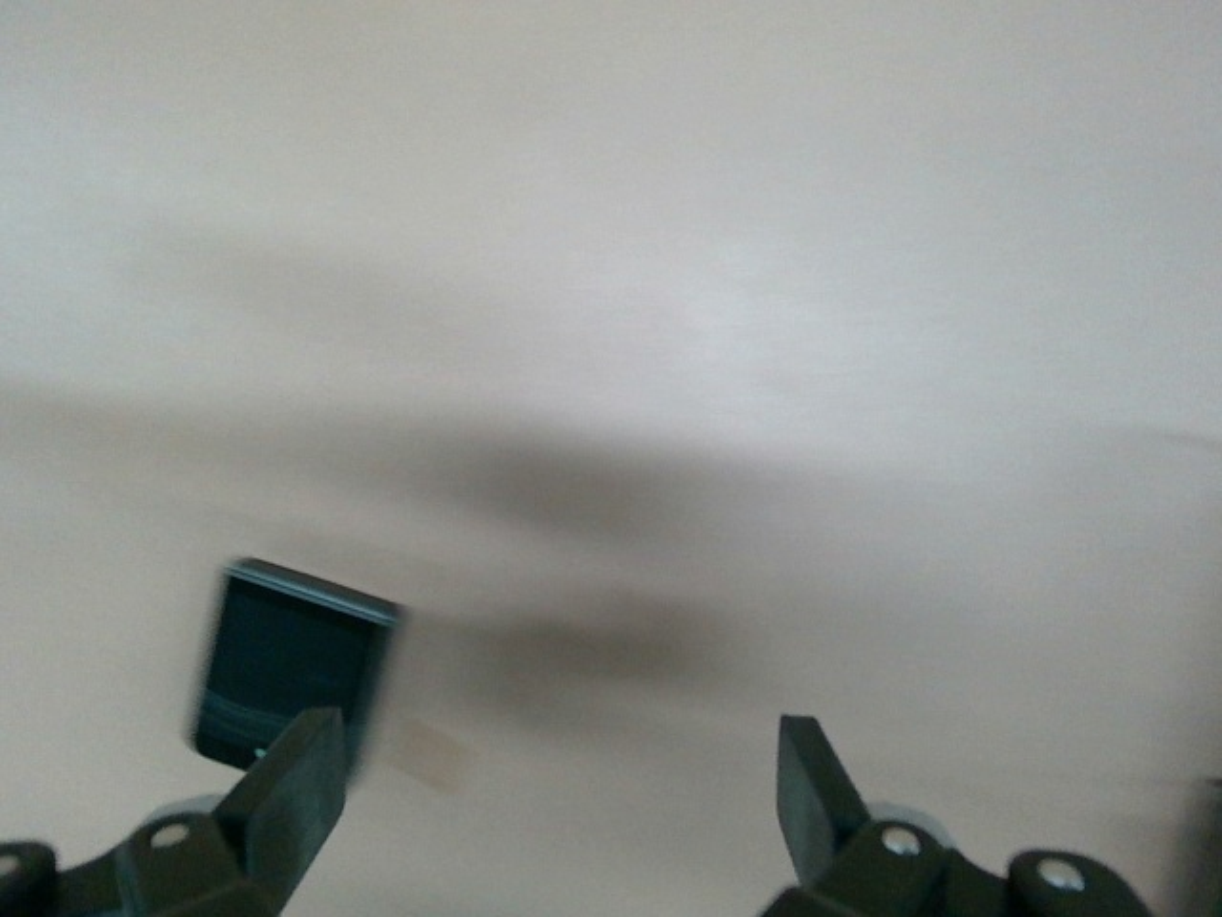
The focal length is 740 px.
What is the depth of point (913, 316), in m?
0.281
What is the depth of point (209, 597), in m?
0.311
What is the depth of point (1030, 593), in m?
0.286
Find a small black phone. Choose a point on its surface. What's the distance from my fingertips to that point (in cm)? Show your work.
Where the fingertips would meet: at (567, 730), depth: about 16.4 cm
Small black phone: at (289, 660), depth: about 29.7 cm
Forward = object depth - fingertip depth = 29.7 - 16.4 = 13.3 cm
Right of the fingertips: about -12.1 cm
Down from the fingertips: about 2.0 cm
Straight-line distance = sqrt(forward^2 + right^2 + down^2) = sqrt(13.3^2 + (-12.1)^2 + 2.0^2) = 18.1 cm
